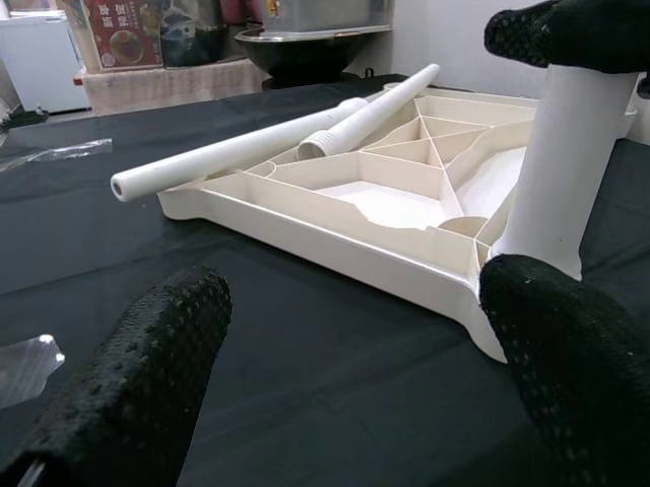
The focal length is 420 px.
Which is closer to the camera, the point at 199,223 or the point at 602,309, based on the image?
the point at 602,309

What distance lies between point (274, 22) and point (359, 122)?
0.656m

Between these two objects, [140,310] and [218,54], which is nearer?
[140,310]

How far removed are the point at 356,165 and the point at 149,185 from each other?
20.5 centimetres

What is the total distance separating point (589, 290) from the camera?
0.245 ft

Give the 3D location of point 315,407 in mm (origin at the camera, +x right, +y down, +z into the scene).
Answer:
(-7, 82, 205)

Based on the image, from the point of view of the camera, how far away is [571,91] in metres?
0.182

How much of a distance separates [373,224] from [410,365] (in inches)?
4.98

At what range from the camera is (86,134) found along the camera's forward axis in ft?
2.019

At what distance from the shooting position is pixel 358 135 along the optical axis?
0.470m

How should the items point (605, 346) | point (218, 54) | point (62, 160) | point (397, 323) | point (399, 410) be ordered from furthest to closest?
point (218, 54) > point (62, 160) > point (397, 323) > point (399, 410) > point (605, 346)

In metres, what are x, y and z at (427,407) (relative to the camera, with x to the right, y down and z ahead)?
(0.048, 0.081, 0.203)

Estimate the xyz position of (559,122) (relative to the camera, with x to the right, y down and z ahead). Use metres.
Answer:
(0.106, -0.056, 0.191)

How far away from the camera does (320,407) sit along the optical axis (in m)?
0.205

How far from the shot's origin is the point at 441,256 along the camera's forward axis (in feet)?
0.948

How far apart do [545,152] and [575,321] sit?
0.155 m

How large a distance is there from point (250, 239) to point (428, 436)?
211 mm

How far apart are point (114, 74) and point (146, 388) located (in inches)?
48.58

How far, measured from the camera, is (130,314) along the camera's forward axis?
0.074 m

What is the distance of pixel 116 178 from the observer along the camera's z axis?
1.062 feet

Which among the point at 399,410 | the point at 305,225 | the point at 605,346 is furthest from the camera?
the point at 305,225

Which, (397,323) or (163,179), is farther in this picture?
(163,179)

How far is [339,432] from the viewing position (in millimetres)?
192
